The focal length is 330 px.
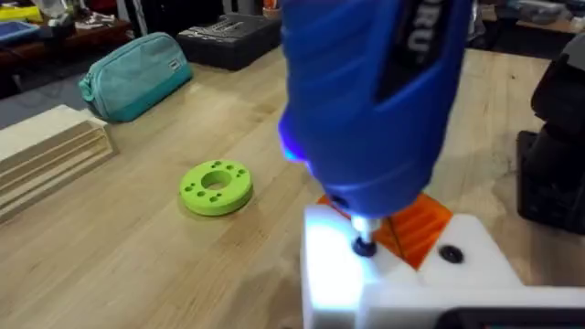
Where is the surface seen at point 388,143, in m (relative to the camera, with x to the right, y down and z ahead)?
(0.031, -0.008, 0.105)

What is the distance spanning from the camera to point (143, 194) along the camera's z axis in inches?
16.77

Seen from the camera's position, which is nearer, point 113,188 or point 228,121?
point 113,188

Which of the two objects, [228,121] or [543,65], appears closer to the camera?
[228,121]

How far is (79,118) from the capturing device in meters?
0.476

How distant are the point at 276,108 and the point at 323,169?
0.497 m

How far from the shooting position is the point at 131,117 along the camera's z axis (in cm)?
57.2

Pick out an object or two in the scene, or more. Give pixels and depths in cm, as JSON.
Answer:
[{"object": "screwdriver", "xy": [376, 100], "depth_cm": 9.7}, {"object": "teal pouch", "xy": [137, 65], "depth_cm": 58.5}, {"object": "bright green disc", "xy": [217, 187], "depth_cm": 43.1}]

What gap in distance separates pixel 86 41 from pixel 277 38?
0.923 meters

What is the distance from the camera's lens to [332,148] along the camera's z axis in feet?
0.363

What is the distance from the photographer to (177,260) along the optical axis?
1.134 feet

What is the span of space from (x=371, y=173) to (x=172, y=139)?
469mm

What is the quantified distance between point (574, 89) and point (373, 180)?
33.2 centimetres

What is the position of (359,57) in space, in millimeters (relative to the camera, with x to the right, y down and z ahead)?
(19, -31, 92)

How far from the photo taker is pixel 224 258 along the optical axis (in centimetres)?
34.8

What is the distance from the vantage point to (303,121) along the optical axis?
0.367 ft

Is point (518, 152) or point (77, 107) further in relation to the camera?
point (77, 107)

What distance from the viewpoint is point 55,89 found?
51.93 inches
